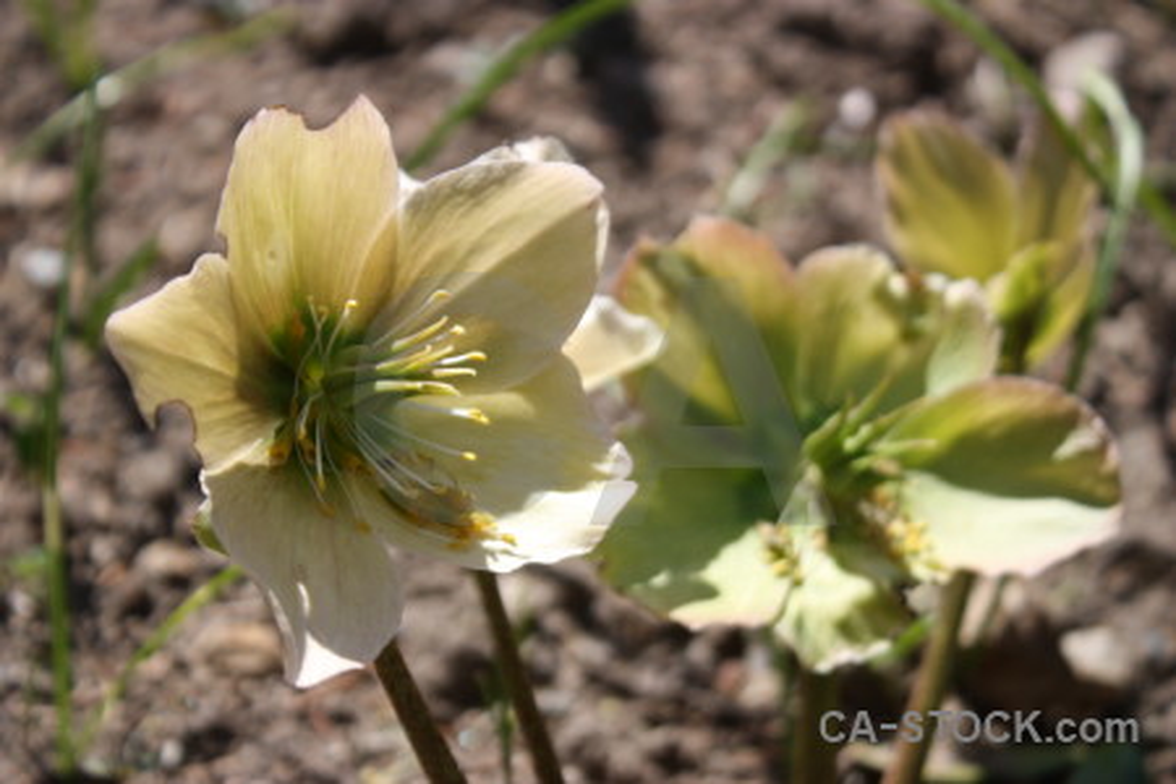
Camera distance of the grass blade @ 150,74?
45.1 centimetres

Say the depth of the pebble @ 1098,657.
37.7 centimetres

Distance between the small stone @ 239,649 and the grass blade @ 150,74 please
12.6 centimetres

